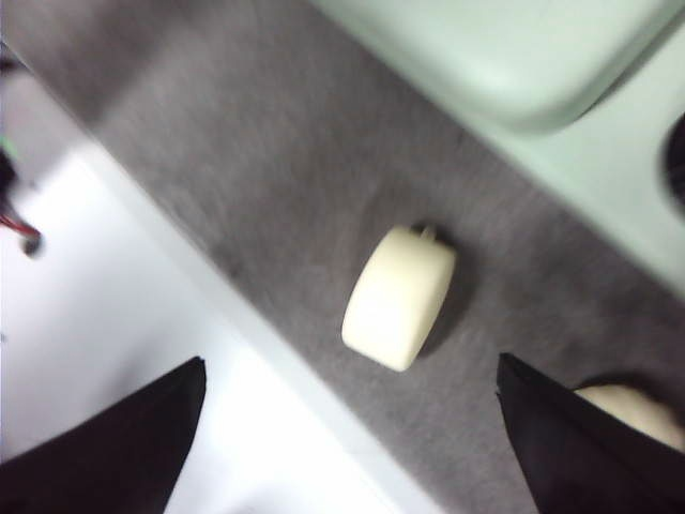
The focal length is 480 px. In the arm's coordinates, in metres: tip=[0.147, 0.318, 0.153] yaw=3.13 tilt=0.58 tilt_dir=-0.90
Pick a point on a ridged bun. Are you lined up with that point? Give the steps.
Ridged bun: at (632, 411)
Where the gripper would land: (446, 332)
Error right in the image ≈ 0.075 m
Error up in the image ≈ -0.025 m
Image right, in the arm's axes = (cos(yaw), sin(yaw)) = (cos(3.13), sin(3.13)) = (-1.000, 0.012)
Image up, in the arm's axes = (-sin(yaw), cos(yaw)) = (-0.012, -1.000)
Move = error right × image right + error up × image up = 0.075 × (-1.000, 0.012) + (-0.025) × (-0.012, -1.000) = (-0.075, 0.026) m
Target = tip + move = (0.147, 0.318) + (-0.075, 0.026) = (0.072, 0.344) m
Distance to move = √((-0.075)² + 0.026²) = 0.079 m
Lined up (within 0.02 m)? 0.079 ≥ 0.02, so no
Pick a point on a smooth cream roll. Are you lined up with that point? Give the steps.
Smooth cream roll: at (398, 297)
Where the gripper would land: (446, 332)
Error right in the image ≈ -0.013 m
Error up in the image ≈ 0.018 m
Image right, in the arm's axes = (cos(yaw), sin(yaw)) = (cos(3.13), sin(3.13)) = (-1.000, 0.012)
Image up, in the arm's axes = (-sin(yaw), cos(yaw)) = (-0.012, -1.000)
Move = error right × image right + error up × image up = -0.013 × (-1.000, 0.012) + 0.018 × (-0.012, -1.000) = (0.013, -0.018) m
Target = tip + move = (0.147, 0.318) + (0.013, -0.018) = (0.160, 0.300) m
Distance to move = √(0.013² + (-0.018)²) = 0.022 m
Lined up (within 0.02 m)? 0.022 ≥ 0.02, so no
